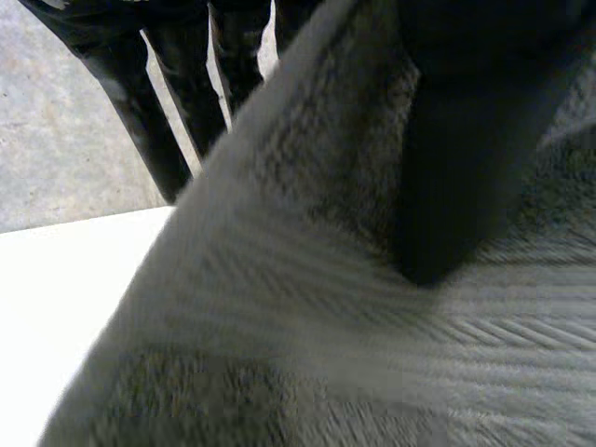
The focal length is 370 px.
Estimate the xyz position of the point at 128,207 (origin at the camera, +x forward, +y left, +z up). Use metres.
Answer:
(0.575, 0.268, 0.031)

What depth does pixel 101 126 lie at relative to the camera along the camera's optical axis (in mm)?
535

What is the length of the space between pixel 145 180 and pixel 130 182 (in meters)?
0.023

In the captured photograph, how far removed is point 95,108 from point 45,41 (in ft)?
0.320

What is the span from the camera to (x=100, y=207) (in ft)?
1.821

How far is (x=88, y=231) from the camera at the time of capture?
18.67 inches

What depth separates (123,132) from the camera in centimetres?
55.1

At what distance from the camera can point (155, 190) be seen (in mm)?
590

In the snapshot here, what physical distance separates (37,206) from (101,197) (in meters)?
0.082

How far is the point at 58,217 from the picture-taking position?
0.530 metres

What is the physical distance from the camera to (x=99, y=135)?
1.760 feet

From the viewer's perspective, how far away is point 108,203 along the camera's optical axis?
560 millimetres

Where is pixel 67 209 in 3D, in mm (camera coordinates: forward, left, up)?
(534, 341, 26)

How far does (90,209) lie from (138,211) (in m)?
0.067
